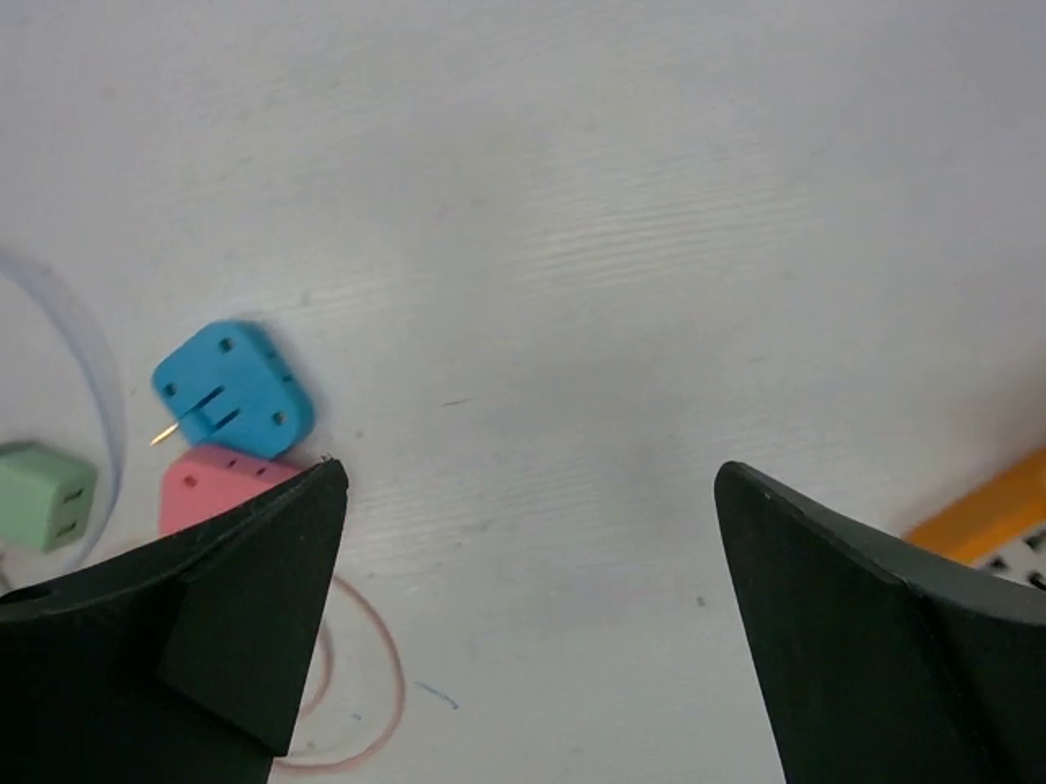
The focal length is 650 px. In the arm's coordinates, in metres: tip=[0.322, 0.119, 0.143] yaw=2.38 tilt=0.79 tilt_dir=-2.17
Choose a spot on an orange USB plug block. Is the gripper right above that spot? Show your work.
Orange USB plug block: pixel (992, 530)
Where the gripper would land: (584, 413)
Error right in the picture ≈ 0.157 m
Error up in the picture ≈ -0.040 m
Picture right, in the arm's axes = (cos(yaw), sin(yaw)) = (cos(2.38), sin(2.38)) = (-0.724, 0.690)
Picture up, in the arm's axes = (-sin(yaw), cos(yaw)) = (-0.690, -0.724)
Move = error right · picture right + error up · picture up = 0.157 · (-0.724, 0.690) + (-0.040) · (-0.690, -0.724) = (-0.086, 0.137) m
Goal = tip + move = (0.322, 0.119) + (-0.086, 0.137) = (0.236, 0.256) m
Distance to move = √((-0.086)² + 0.137²) = 0.162 m
Lined up (within 0.02 m)? 0.162 ≥ 0.02, so no
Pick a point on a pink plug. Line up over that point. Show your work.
Pink plug: pixel (208, 481)
Where the gripper would land: (584, 413)
Error right in the picture ≈ -0.156 m
Error up in the picture ≈ -0.027 m
Picture right, in the arm's axes = (cos(yaw), sin(yaw)) = (cos(2.38), sin(2.38)) = (-0.724, 0.690)
Picture up, in the arm's axes = (-sin(yaw), cos(yaw)) = (-0.690, -0.724)
Move = error right · picture right + error up · picture up = -0.156 · (-0.724, 0.690) + (-0.027) · (-0.690, -0.724) = (0.132, -0.088) m
Goal = tip + move = (0.322, 0.119) + (0.132, -0.088) = (0.454, 0.031) m
Distance to move = √(0.132² + (-0.088)²) = 0.159 m
Lined up already (within 0.02 m)? 0.159 ≥ 0.02, so no
